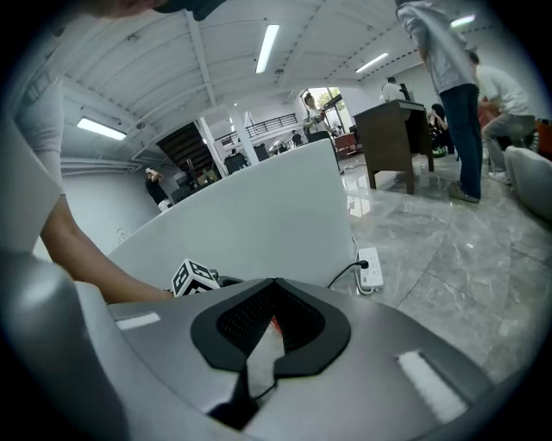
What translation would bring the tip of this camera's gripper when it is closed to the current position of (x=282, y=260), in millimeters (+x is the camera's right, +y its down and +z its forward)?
(24, 101, 324)

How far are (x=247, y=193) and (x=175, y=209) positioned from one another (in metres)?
0.21

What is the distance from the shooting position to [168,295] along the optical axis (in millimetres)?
186

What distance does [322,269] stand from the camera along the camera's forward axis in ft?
1.62

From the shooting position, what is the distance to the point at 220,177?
331.9cm

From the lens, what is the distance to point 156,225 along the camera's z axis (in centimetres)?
29.9

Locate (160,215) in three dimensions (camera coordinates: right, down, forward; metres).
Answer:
(-0.331, 0.000, 0.297)

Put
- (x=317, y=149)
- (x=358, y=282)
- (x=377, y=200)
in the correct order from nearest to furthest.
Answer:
(x=317, y=149) → (x=358, y=282) → (x=377, y=200)

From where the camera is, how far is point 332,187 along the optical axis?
409mm

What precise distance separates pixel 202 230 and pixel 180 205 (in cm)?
9.2

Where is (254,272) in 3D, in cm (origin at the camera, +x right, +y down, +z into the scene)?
(-7.6, 19.2, 41.3)

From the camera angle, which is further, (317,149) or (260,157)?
(260,157)

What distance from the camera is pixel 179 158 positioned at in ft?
11.55

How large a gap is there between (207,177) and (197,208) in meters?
3.06

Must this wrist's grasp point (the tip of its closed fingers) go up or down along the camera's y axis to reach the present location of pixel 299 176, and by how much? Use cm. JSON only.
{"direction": "up", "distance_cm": 16.9}

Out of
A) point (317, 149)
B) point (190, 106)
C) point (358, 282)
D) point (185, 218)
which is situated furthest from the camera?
point (190, 106)

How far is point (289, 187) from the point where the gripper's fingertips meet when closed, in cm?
30.0

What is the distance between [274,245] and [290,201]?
14.7 cm

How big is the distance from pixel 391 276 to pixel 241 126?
12.489 ft

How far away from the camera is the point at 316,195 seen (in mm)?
402

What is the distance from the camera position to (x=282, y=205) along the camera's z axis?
0.38 m

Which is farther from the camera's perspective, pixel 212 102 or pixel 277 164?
pixel 212 102

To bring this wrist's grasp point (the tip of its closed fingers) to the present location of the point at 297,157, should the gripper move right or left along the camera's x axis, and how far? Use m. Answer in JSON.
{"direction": "right", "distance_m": 0.063}

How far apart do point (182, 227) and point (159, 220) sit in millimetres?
77

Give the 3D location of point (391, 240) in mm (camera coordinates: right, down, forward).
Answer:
(611, 135, 562)

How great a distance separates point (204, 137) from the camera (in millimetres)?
3200

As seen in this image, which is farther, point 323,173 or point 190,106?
point 190,106
